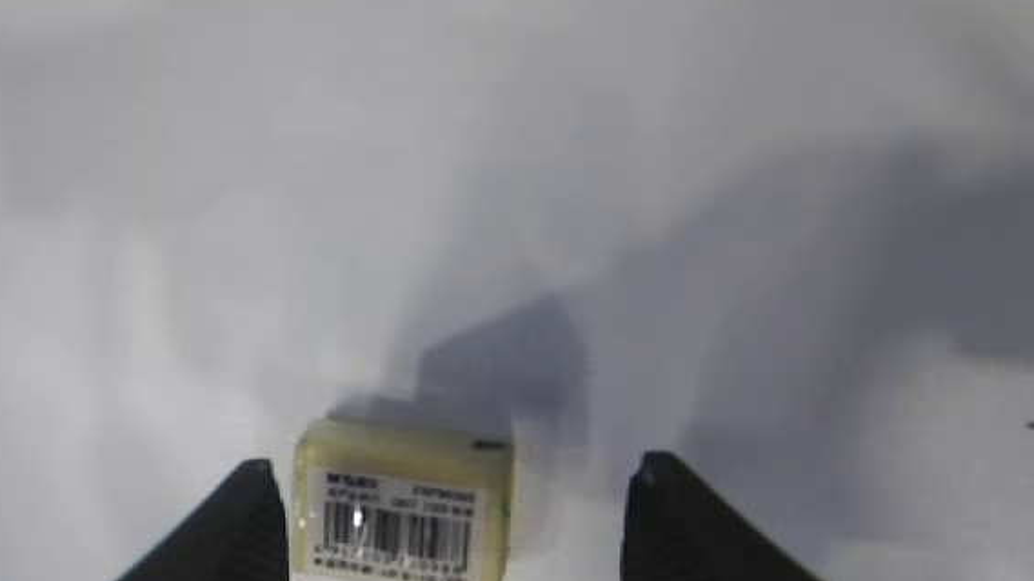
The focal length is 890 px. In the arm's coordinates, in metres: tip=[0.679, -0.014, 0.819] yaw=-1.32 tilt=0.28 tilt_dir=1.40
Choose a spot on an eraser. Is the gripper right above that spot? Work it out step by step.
Eraser: pixel (404, 512)
Going straight down, the gripper lands at: (462, 448)
Offset right in the picture ≈ -0.008 m
Offset up in the picture ≈ -0.010 m
Picture right, in the arm's axes = (cos(yaw), sin(yaw)) = (cos(-1.32), sin(-1.32)) = (0.248, -0.969)
Picture up, in the arm's axes = (-sin(yaw), cos(yaw)) = (0.969, 0.248)
Move = offset right × picture right + offset up × picture up = -0.008 × (0.248, -0.969) + (-0.010) × (0.969, 0.248) = (-0.012, 0.005) m
Goal = tip + move = (0.679, -0.014) + (-0.012, 0.005) = (0.667, -0.009) m
Distance to move = √((-0.012)² + 0.005²) = 0.013 m
Lined up (within 0.02 m)? 0.013 < 0.02, so yes
